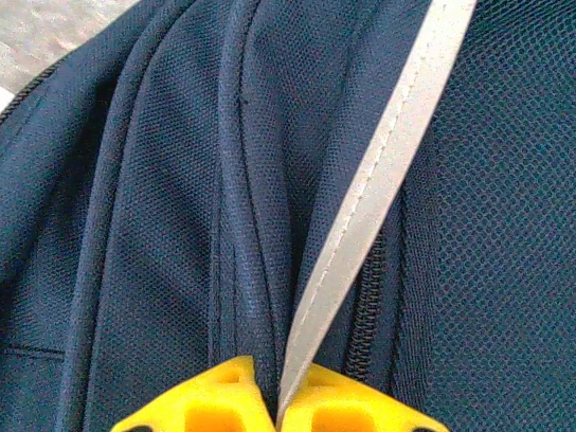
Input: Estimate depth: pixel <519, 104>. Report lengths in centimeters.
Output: 12
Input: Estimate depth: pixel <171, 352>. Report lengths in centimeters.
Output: 10
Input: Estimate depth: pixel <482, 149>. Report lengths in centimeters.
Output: 11
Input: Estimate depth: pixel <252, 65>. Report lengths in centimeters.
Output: 10
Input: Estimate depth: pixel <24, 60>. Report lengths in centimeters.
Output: 39
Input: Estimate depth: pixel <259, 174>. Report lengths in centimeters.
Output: 9
